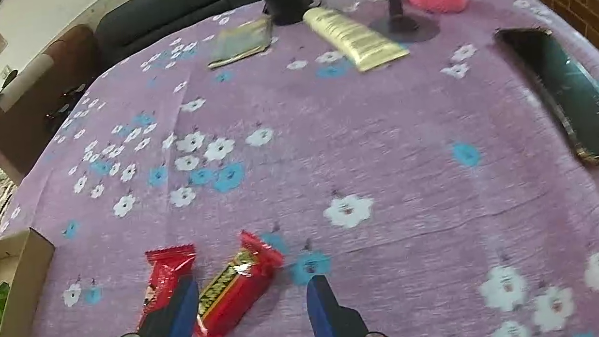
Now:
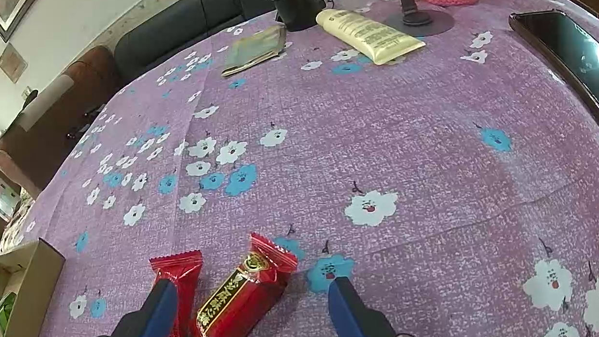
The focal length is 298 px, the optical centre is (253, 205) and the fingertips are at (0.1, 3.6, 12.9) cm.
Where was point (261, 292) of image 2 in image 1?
[251, 284]
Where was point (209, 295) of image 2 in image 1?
[203, 285]
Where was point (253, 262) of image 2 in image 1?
[243, 257]
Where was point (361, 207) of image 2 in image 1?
[340, 209]
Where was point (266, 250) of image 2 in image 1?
[254, 247]
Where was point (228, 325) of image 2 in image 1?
[223, 313]
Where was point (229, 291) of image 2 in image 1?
[223, 283]
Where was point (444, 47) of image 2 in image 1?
[426, 57]
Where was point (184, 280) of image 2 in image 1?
[179, 272]
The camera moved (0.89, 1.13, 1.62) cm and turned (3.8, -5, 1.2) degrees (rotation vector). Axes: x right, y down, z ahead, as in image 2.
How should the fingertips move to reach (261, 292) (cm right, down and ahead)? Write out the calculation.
Match in image 1: (251, 284)
Lens distortion: small
With the camera's turn undone = (251, 284) rotated by (-3.8, 5, -1.2) degrees = (279, 306)
Disparity in x = 279 - 261 = 18 px
Pixels from centre = 279 - 253 = 26 px
Depth = (focal length · move right - pixels from centre · move ahead) / disparity = (298 · 0.89 - 26 · 1.62) / 18 = (265.22 - 42.12) / 18 = 223.1 / 18 = 12.4 cm
Right of the camera = (x - centre x) · depth / focal length = (261 - 253) · 12.4 / 298 = 0.3 cm
Down from the camera = (y - centre y) · depth / focal length = (292 - 205) · 12.4 / 298 = 3.6 cm
Offset = (right, down, depth) - fingertips = (0.3, 3.6, 12.4) - (0.1, 3.6, 12.9) = (0.2, 0.0, -0.5) cm
Between the fingers? yes
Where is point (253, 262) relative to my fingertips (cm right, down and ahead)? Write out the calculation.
Match in image 1: (243, 257)
Lens distortion: small
With the camera's turn undone = (243, 257) rotated by (-3.8, 5, -1.2) degrees = (270, 278)
Disparity in x = 270 - 253 = 17 px
Pixels from centre = 270 - 253 = 17 px
Depth = (focal length · move right - pixels from centre · move ahead) / disparity = (298 · 0.89 - 17 · 1.62) / 17 = (265.22 - 27.54) / 17 = 237.68 / 17 = 14.0 cm
Right of the camera = (x - centre x) · depth / focal length = (253 - 253) · 14.0 / 298 = 0.0 cm
Down from the camera = (y - centre y) · depth / focal length = (262 - 205) · 14.0 / 298 = 2.7 cm
Offset = (right, down, depth) - fingertips = (0.0, 2.7, 14.0) - (0.1, 3.6, 12.9) = (-0.1, -0.9, 1.1) cm
Between the fingers? maybe
